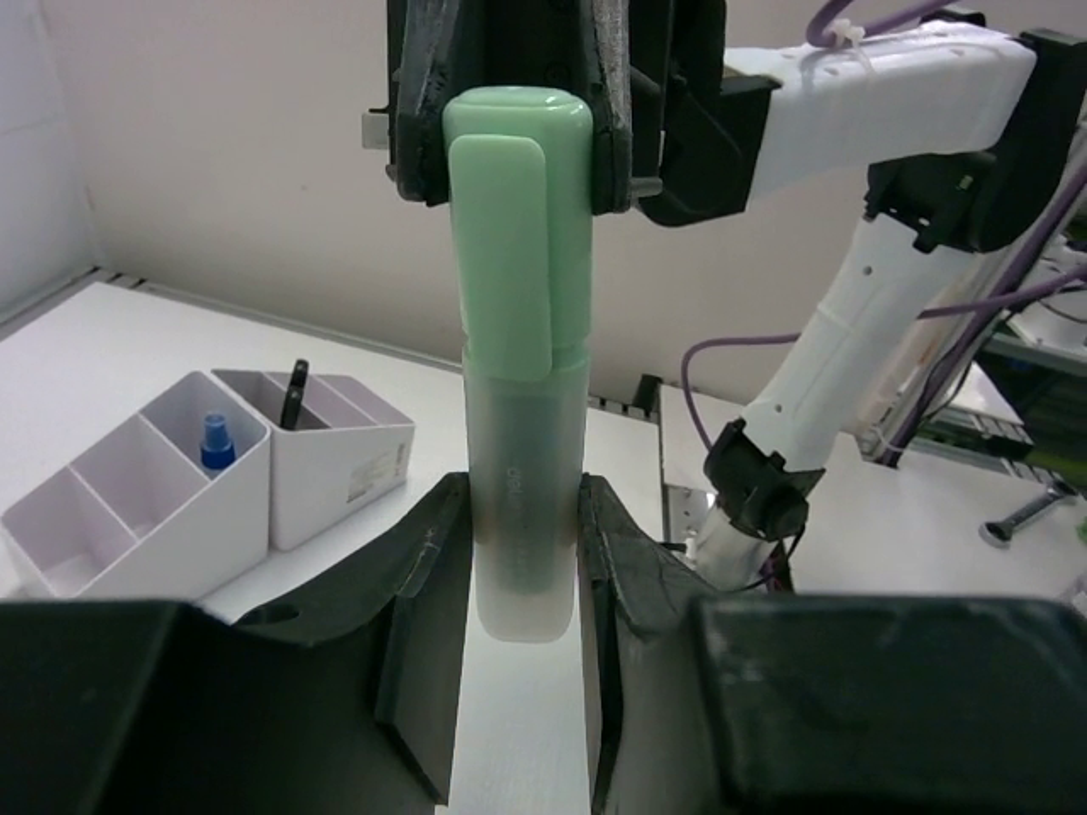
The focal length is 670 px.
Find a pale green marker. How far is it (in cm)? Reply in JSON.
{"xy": [518, 143], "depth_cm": 9.1}
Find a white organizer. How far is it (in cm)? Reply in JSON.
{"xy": [119, 491], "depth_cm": 47.1}
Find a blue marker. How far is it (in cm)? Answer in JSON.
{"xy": [216, 449], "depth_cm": 46.9}
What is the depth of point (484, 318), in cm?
11.0
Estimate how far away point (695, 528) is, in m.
0.667
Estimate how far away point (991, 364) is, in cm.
146.9
